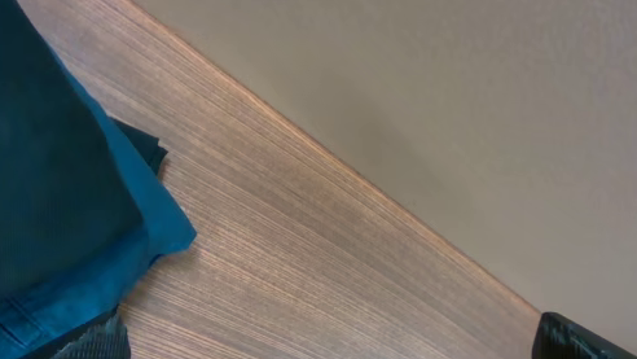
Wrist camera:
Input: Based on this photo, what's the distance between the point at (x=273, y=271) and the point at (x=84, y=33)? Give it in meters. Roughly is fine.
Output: Roughly 0.29 meters.
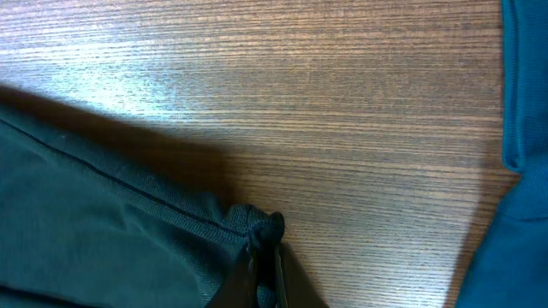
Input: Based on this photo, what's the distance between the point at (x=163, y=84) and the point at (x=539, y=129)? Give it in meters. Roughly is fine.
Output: Roughly 0.21 meters.
